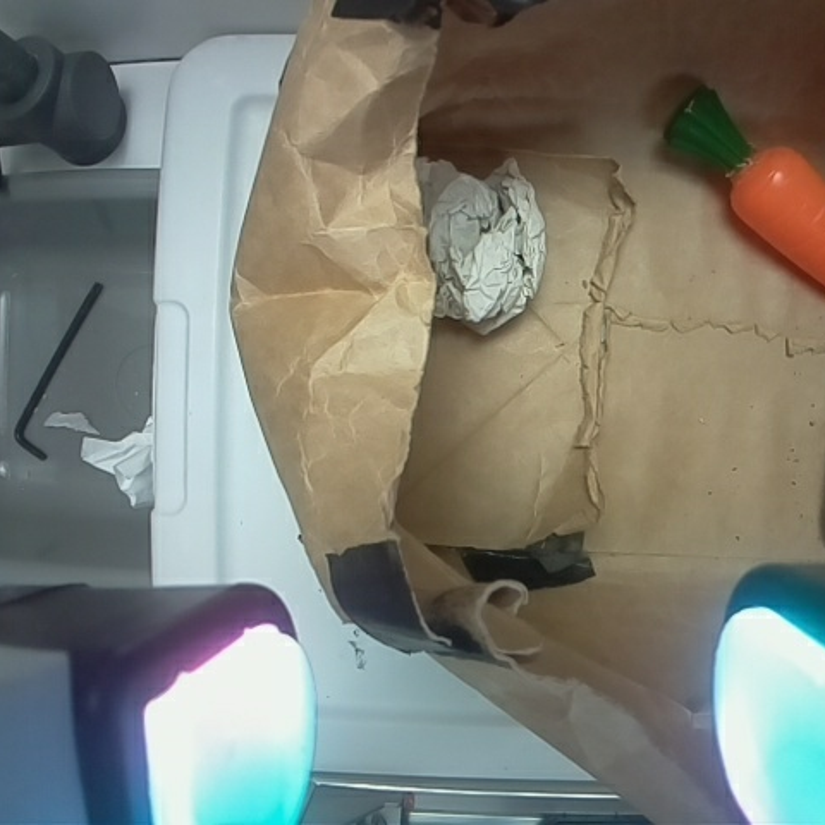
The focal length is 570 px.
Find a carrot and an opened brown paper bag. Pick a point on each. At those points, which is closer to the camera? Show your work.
Carrot: pixel (806, 213), depth ≈ 19.0 cm
Opened brown paper bag: pixel (339, 311), depth ≈ 11.7 cm
Compare the depths: 11.7 < 19.0
Answer: opened brown paper bag
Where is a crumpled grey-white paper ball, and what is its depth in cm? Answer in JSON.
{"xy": [485, 241], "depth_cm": 17.9}
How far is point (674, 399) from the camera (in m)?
0.220
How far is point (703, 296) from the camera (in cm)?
21.5
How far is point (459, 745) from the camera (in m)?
0.237
